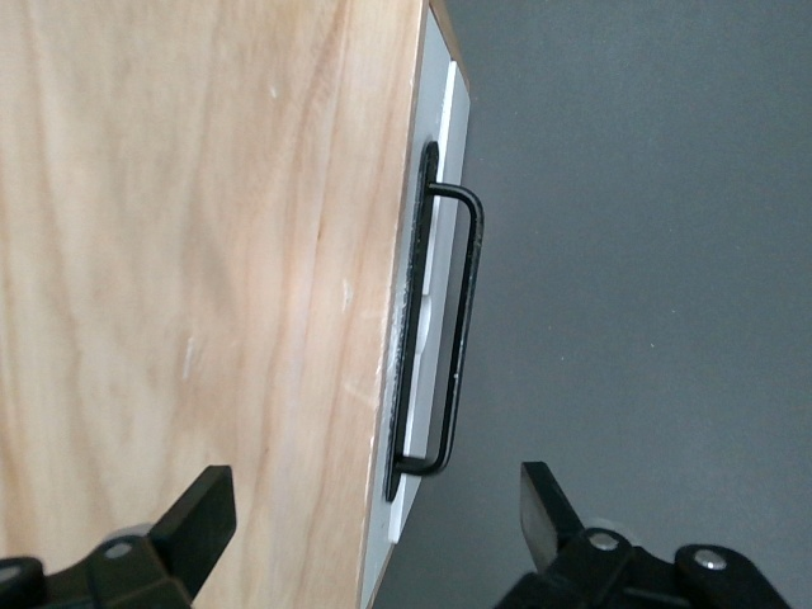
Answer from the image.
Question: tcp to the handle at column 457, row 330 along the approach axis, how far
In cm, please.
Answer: 11 centimetres from the fingertips.

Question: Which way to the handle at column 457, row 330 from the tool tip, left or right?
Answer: My answer: right.

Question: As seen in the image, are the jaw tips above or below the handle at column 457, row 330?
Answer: In the image, the jaw tips are below the handle at column 457, row 330.

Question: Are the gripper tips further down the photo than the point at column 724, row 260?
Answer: Yes.

